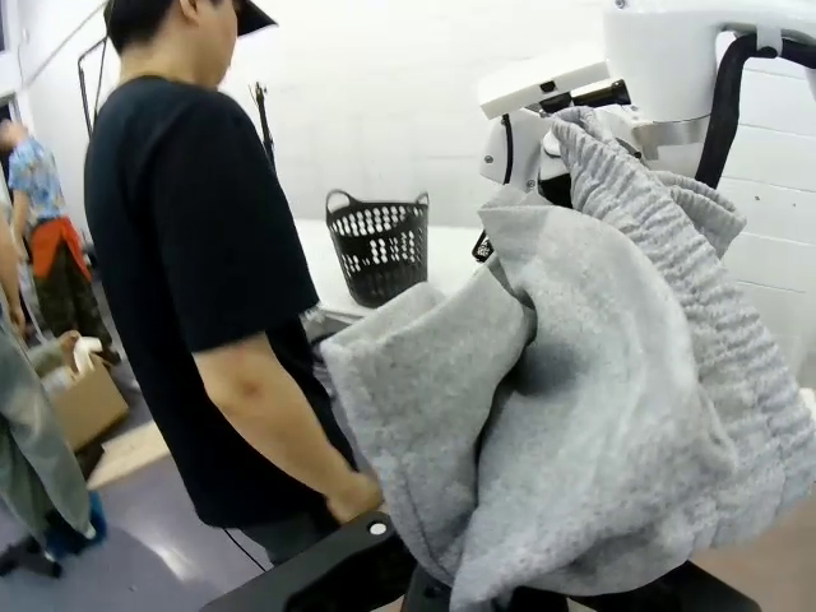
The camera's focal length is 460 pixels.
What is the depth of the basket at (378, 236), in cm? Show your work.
Real span: about 20.4 cm
Edge pixels: (335, 248), (426, 251)
Span in the image = sqrt((426 - 335)^2 + (251 - 248)^2) = 91 px
Depth = focal length * real span / span in the image = 460 * 20.4 / 91 = 103.1 cm
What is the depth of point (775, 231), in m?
1.322
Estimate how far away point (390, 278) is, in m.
1.030
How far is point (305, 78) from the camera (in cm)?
195.4
